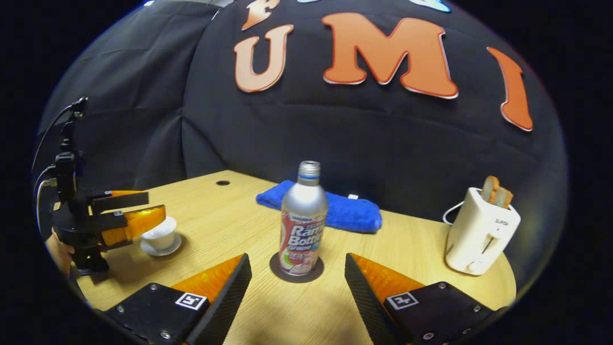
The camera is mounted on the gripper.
Checking: how far is pixel (208,219) from my camera right now?
1) 14.9 cm
2) 9.5 cm
3) 23.3 cm
4) 36.4 cm
Answer: 4
What distance is pixel (243,181) from the camera at?
1) 242.0 cm
2) 123.9 cm
3) 63.4 cm
Answer: 3
Work out whether pixel (247,107) or pixel (441,202) is the more distant one.
1) pixel (247,107)
2) pixel (441,202)
Answer: 1
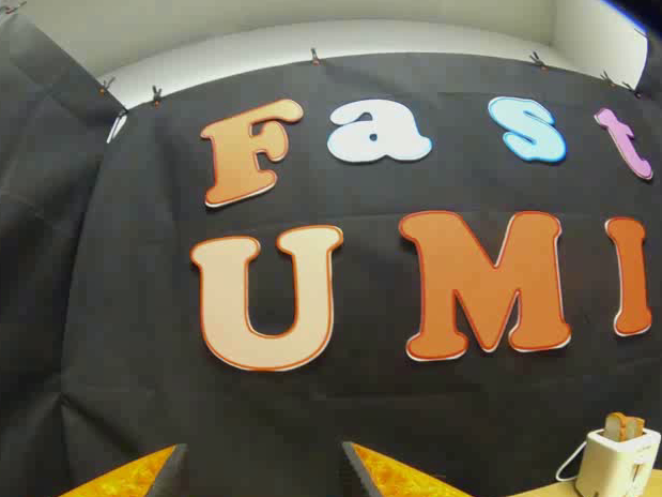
Checking: how far is pixel (264,383) from my camera right now?
1) 92.7 cm
2) 37.6 cm
3) 59.0 cm
4) 23.9 cm
Answer: 3
What distance is pixel (42,217) from the camera at?
1) 53.8 cm
2) 19.8 cm
3) 32.7 cm
Answer: 1
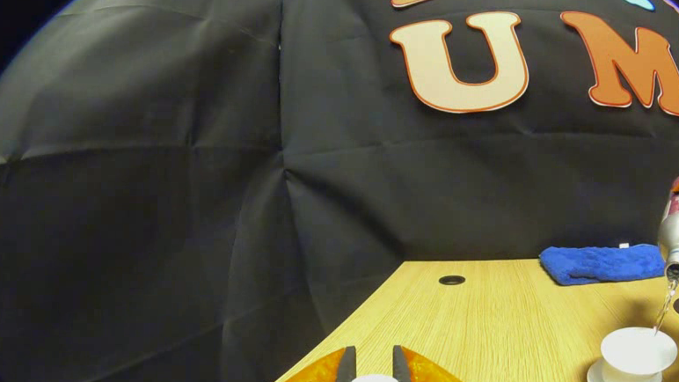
Checking: how far is pixel (439,118) from my camera right now?
1) 59.4 cm
2) 97.4 cm
3) 36.2 cm
4) 159.7 cm
Answer: 1
What distance is pixel (533,319) from the camera at?
1) 126.4 cm
2) 28.6 cm
3) 60.1 cm
4) 13.6 cm
Answer: 2
